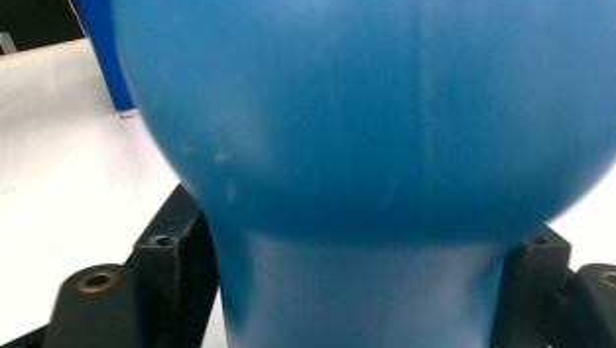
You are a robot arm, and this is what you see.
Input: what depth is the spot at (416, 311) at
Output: About 6.3 cm
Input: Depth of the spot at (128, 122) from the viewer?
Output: About 32.7 cm
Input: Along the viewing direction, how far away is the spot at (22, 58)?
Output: About 45.6 cm
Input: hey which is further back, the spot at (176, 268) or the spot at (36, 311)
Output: The spot at (36, 311)
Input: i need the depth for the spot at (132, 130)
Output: About 31.6 cm
